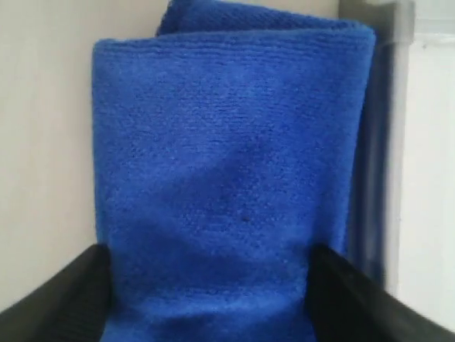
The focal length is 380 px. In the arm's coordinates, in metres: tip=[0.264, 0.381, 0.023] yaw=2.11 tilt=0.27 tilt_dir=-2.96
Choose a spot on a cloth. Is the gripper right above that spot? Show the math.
Cloth: pixel (226, 179)
Where the gripper would land: (215, 272)
Error right in the image ≈ 0.001 m
Error up in the image ≈ 0.031 m
Image right, in the arm's axes = (cos(yaw), sin(yaw)) = (cos(2.11), sin(2.11)) = (-0.513, 0.858)
Image up, in the arm's axes = (-sin(yaw), cos(yaw)) = (-0.858, -0.513)
Move = error right × image right + error up × image up = 0.001 × (-0.513, 0.858) + 0.031 × (-0.858, -0.513) = (-0.027, -0.015) m
New position = tip + move = (0.264, 0.381) + (-0.027, -0.015) = (0.237, 0.366) m
Length of the move = √((-0.027)² + (-0.015)²) = 0.031 m
Lined up (within 0.02 m)? 0.031 ≥ 0.02, so no
